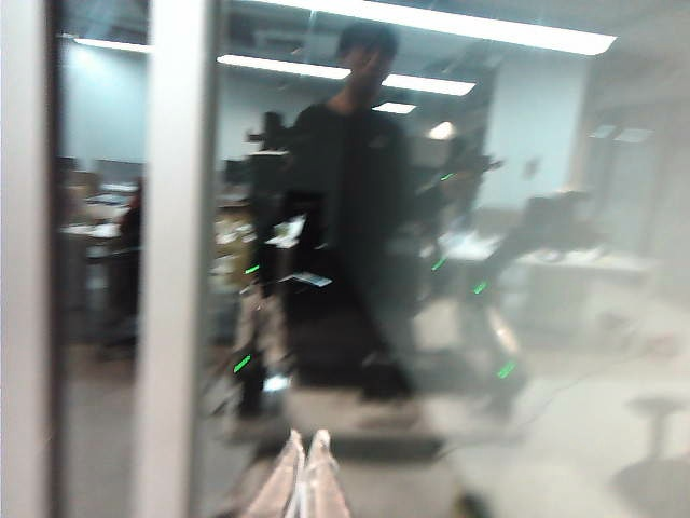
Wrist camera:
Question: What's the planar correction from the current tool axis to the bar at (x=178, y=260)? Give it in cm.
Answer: Left by 13.0 centimetres, down by 10.6 centimetres

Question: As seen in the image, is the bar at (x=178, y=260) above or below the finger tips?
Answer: Above

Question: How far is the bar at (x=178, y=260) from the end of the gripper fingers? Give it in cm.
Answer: About 31.7 centimetres

